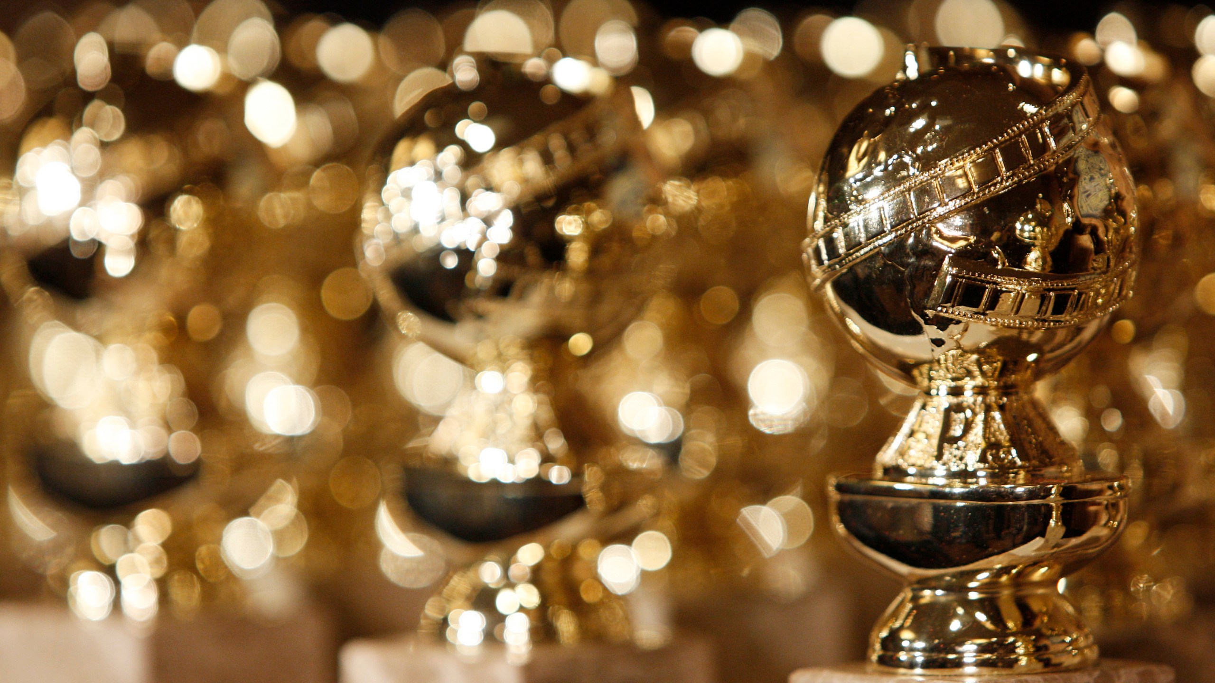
How much distance lies between the golden globe trophy at (973, 329) and the trophy base at (1051, 677), point to point (meters)? Format: JSON
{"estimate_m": 0.085}

